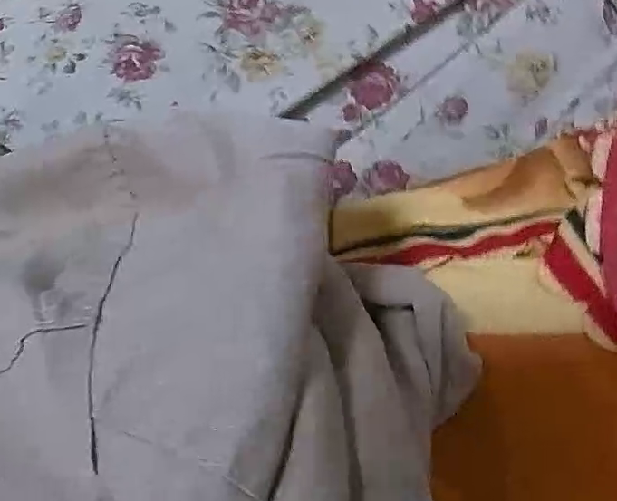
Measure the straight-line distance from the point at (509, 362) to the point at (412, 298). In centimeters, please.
4.3

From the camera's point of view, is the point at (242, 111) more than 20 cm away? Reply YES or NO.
YES

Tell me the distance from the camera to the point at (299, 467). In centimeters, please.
9.7

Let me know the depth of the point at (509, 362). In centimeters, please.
17.4

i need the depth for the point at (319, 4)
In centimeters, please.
26.0

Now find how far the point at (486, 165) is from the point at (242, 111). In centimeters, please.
11.9

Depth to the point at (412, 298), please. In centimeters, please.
16.4

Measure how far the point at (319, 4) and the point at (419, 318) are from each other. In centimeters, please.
17.7

